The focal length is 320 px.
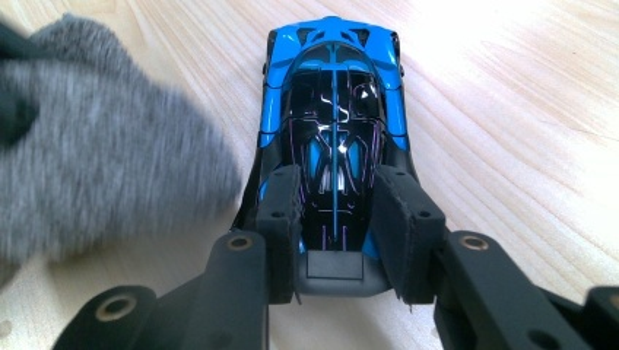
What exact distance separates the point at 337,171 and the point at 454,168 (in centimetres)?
6.7

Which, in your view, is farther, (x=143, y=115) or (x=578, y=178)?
(x=578, y=178)

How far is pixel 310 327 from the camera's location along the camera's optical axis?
4.58 inches

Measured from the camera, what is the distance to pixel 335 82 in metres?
0.130

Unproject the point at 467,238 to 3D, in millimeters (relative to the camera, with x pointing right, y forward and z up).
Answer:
(36, 70, -14)

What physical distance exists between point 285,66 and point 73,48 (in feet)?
0.288

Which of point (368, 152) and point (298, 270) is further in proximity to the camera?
point (368, 152)

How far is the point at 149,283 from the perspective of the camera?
0.412ft

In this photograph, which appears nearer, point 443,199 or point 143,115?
point 143,115

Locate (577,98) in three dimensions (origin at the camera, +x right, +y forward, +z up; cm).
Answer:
(14.1, 16.4, 4.0)

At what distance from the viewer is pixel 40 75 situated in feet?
0.350

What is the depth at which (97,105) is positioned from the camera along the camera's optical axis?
0.344 feet

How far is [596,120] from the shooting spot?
0.515 feet

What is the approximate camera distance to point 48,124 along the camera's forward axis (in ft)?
0.324

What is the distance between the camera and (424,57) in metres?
0.183

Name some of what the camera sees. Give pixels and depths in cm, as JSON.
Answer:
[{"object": "grey cloth", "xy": [94, 159], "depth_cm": 9.6}, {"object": "blue toy car", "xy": [332, 110], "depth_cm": 12.3}]

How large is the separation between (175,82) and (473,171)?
16.4 centimetres
